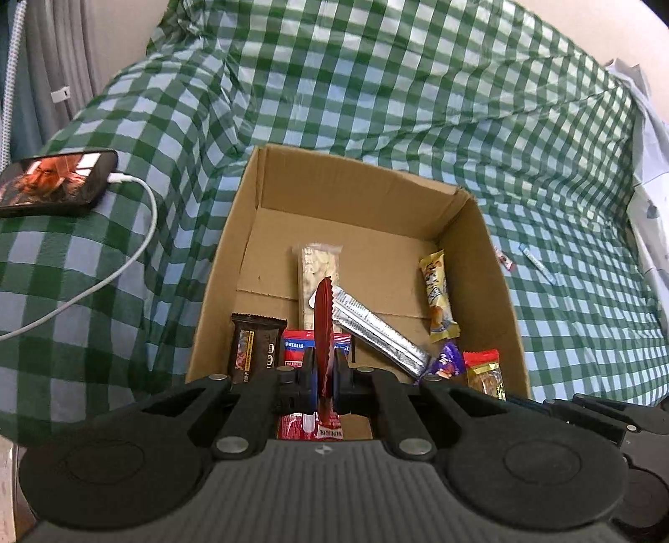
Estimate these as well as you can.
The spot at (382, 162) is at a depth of 0.559 m.
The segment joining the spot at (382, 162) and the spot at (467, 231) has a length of 0.263 m.
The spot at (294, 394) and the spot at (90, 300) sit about 0.198 m from each other.
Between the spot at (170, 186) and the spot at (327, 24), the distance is 0.423 m.
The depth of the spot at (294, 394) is 0.096 m.
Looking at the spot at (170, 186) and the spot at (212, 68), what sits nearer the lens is the spot at (170, 186).
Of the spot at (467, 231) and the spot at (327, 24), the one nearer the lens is the spot at (467, 231).
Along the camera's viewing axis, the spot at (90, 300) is 0.190 m out.
